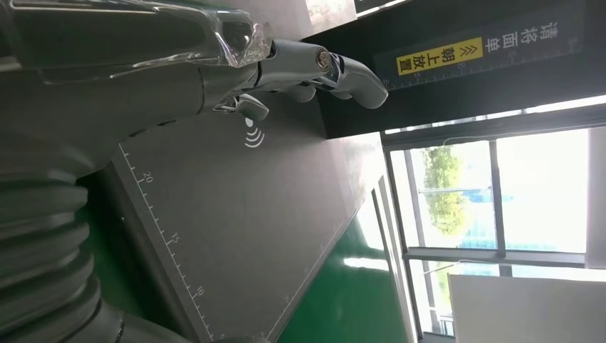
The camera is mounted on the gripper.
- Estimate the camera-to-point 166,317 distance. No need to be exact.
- 181 mm from the camera.
